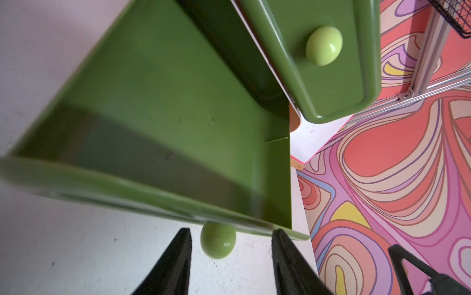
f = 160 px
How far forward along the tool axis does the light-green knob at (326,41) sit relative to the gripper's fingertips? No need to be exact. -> 69 millimetres
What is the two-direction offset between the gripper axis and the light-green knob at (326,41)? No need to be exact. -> Right 62 millimetres / up 96 millimetres
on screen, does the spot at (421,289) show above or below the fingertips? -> Below
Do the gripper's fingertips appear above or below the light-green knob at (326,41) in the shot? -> Below
